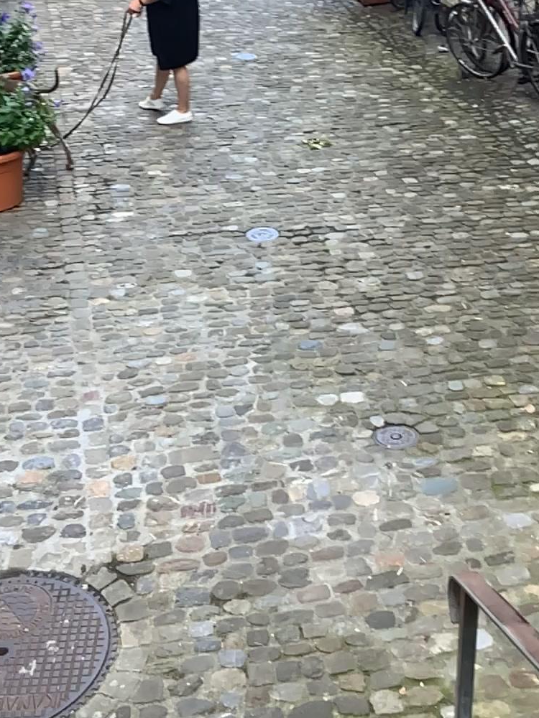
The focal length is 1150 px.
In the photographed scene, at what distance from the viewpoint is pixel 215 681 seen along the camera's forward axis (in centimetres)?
357

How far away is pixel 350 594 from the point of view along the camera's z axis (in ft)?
12.7

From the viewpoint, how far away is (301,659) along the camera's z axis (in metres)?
3.63

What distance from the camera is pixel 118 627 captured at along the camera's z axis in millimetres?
3795

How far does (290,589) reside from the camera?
3.90m

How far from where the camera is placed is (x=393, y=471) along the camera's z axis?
14.5ft

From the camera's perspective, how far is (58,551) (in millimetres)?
4117

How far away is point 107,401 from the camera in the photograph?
493 cm

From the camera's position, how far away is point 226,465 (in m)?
4.50
